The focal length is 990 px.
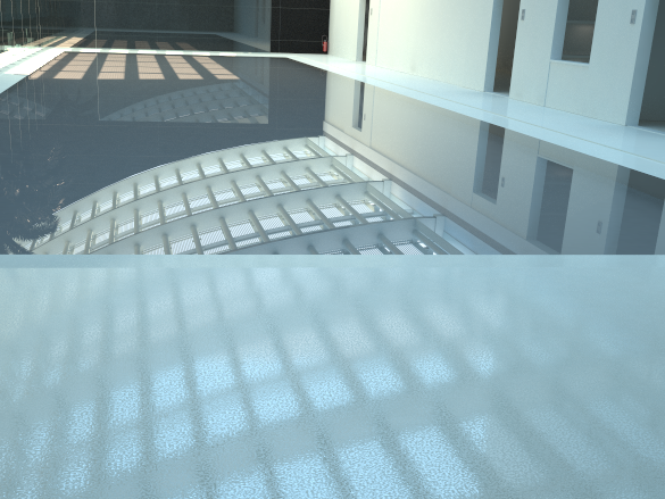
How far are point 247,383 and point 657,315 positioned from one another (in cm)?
280

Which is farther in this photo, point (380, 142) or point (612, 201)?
point (380, 142)

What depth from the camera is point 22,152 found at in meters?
12.2

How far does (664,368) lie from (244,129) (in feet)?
36.8

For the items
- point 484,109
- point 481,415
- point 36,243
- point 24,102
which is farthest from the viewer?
point 484,109

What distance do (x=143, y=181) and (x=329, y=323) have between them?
534 centimetres

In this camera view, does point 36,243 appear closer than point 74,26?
Yes

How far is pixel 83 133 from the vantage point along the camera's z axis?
14.3 meters

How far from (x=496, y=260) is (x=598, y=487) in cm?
391

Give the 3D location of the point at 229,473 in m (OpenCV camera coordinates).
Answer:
(-0.38, 0.83, 3.62)

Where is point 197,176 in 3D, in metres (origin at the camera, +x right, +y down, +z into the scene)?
(-1.45, -0.76, 10.91)

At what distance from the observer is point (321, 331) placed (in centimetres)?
546

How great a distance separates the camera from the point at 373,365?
4.94 meters

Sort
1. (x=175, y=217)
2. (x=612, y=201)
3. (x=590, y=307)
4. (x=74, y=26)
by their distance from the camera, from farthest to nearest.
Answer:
(x=74, y=26) > (x=612, y=201) > (x=175, y=217) > (x=590, y=307)

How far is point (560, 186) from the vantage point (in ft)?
36.9

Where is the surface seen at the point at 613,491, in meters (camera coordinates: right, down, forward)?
(1.05, 0.89, 3.65)

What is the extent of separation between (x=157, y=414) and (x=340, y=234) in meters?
4.25

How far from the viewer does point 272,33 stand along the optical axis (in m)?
44.3

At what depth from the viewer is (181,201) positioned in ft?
30.9

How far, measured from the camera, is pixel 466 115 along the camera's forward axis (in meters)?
19.3

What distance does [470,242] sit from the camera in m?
8.16

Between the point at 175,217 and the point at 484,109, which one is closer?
the point at 175,217

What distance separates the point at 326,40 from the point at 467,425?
41.7 m
